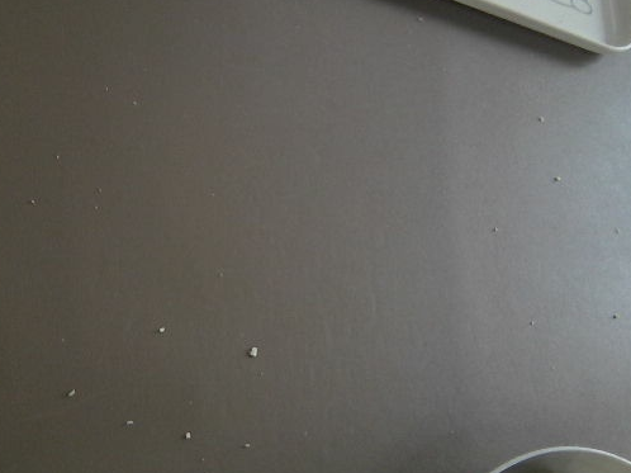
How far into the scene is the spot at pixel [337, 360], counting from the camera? 26.8 centimetres
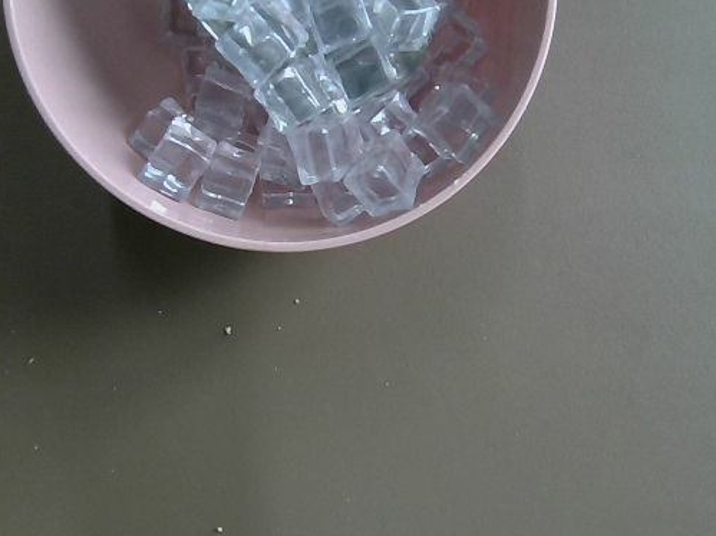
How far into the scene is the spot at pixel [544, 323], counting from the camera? 33.2 centimetres
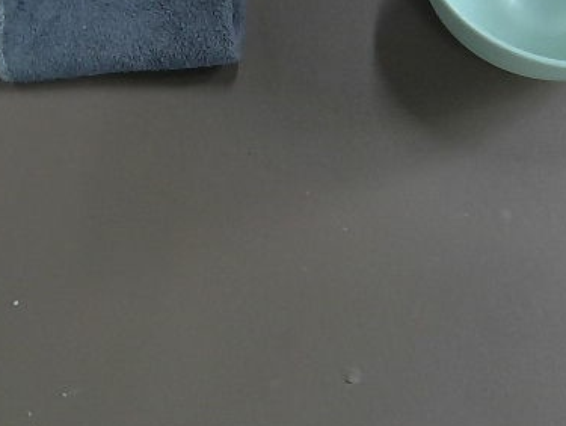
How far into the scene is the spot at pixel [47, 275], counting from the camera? 32.9 centimetres
